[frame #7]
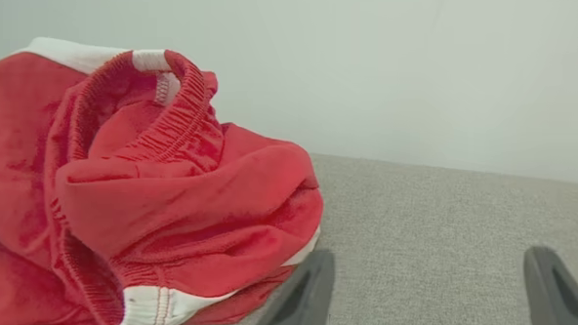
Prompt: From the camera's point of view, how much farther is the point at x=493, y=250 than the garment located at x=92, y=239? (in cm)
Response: 6.4 cm

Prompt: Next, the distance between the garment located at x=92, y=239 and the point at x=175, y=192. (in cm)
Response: 4.0 cm

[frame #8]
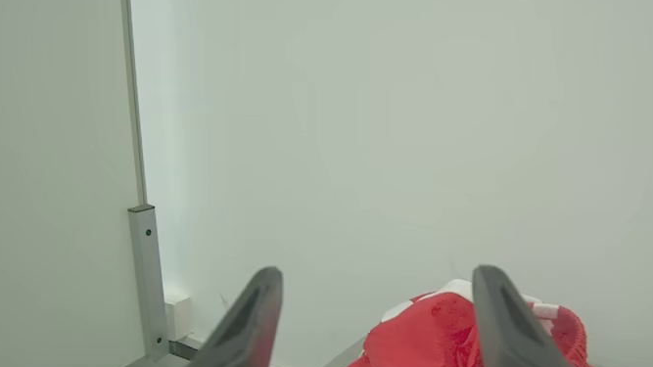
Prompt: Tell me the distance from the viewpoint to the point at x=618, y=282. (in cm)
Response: 57.1 cm

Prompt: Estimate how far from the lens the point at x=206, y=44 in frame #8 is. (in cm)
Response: 91.3 cm

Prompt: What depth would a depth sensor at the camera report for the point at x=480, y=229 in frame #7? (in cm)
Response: 32.3 cm

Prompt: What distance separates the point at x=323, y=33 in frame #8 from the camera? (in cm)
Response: 77.8 cm

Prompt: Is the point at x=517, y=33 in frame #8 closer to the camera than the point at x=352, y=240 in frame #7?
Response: No

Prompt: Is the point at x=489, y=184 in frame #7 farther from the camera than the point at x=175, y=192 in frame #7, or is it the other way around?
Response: The point at x=489, y=184 in frame #7

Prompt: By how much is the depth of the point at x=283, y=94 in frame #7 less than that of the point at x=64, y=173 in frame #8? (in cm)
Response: 10.7 cm

